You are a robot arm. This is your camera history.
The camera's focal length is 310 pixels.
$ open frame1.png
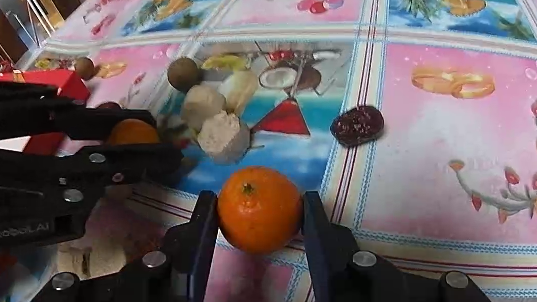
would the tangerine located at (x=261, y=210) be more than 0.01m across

Yep.

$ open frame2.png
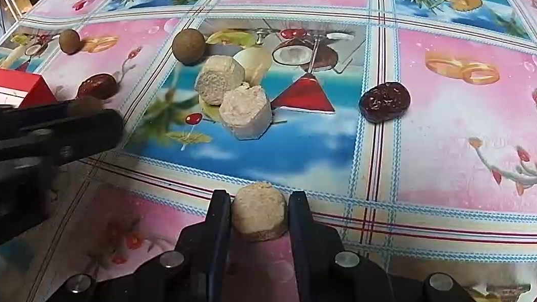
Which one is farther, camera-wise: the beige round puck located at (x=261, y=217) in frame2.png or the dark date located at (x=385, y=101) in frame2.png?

dark date

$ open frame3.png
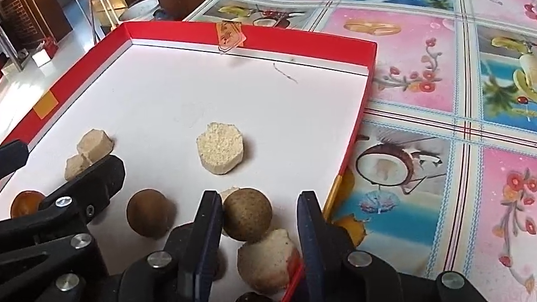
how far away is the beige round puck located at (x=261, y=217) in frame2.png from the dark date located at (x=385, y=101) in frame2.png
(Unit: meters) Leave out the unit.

0.08

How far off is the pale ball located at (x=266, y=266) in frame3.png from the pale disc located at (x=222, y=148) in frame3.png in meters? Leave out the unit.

0.08

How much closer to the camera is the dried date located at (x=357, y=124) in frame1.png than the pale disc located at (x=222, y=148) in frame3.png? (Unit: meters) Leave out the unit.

0.03

